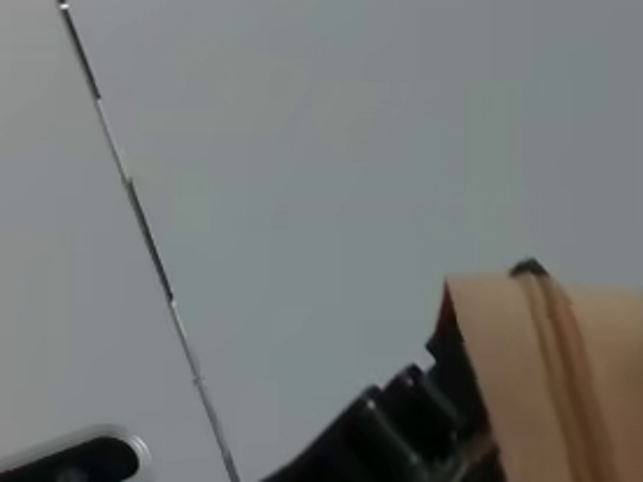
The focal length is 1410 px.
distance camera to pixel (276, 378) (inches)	30.6
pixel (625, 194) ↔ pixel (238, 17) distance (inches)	9.5
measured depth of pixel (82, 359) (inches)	30.0
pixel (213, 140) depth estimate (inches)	30.1
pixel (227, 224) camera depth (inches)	30.3
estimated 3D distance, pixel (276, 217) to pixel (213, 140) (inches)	2.1
